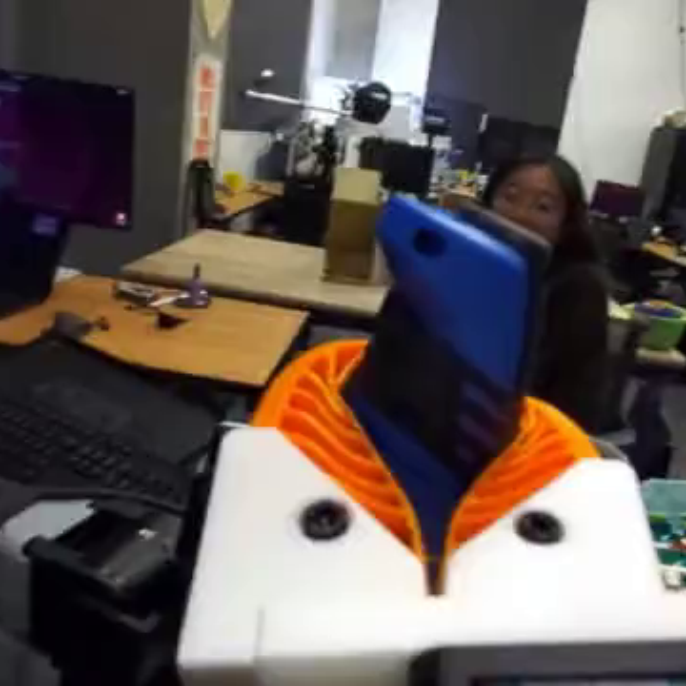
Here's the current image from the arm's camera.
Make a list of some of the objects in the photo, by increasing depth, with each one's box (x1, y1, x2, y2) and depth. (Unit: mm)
1. cardboard box: [324, 168, 385, 284], 2507 mm
2. computer monitor: [360, 137, 434, 198], 5544 mm
3. computer monitor: [589, 181, 646, 219], 6174 mm

